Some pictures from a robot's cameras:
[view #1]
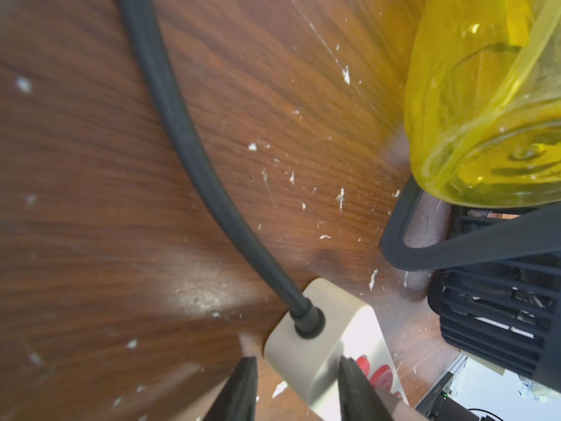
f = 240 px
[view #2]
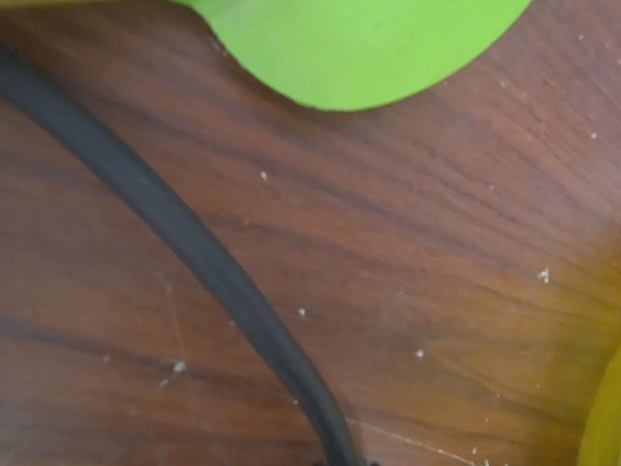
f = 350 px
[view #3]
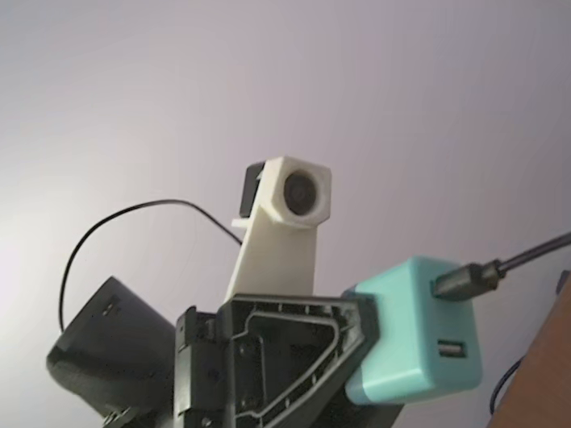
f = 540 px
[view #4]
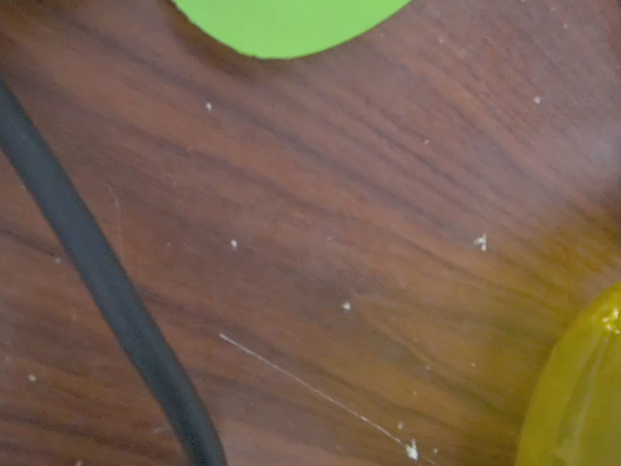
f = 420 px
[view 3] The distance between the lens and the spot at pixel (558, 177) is 74.6 centimeters.
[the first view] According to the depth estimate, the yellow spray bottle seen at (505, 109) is 7.8 centimeters from the camera.
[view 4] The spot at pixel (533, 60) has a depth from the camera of 16.4 centimeters.
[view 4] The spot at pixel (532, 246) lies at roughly 17.1 centimeters from the camera.
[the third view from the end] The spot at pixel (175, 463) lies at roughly 7.6 centimeters from the camera.
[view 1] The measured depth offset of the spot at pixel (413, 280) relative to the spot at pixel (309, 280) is 8.8 centimeters.
